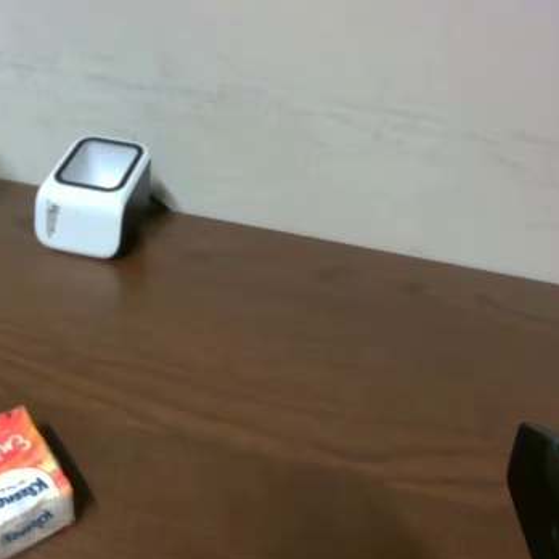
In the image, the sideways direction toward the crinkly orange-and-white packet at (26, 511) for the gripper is left.
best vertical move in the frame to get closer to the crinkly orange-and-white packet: down
